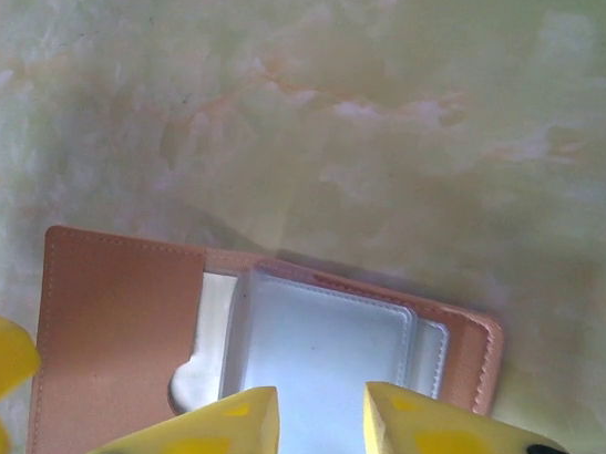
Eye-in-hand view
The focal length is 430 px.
Camera-wise, the spot at pixel [372, 275] or the spot at pixel [219, 436], which is closer? Format: JSON
=> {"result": "spot at pixel [219, 436]"}
Of the two, the spot at pixel [7, 9] and the spot at pixel [126, 55], which one is farther back? Format: JSON
=> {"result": "spot at pixel [7, 9]"}
Give me the depth of the spot at pixel [424, 147]. Answer in inches. Format: JSON
=> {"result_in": 5.0}
depth of the spot at pixel [502, 305]
Answer in inches. Format: JSON
=> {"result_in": 4.5}
Measure how far the spot at pixel [126, 55] and the spot at pixel [489, 342] are from each other. Answer in inches. Format: JSON
=> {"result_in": 7.4}
What's the depth of the spot at pixel [489, 342] in this frame (inches)? Format: JSON
=> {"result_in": 4.5}
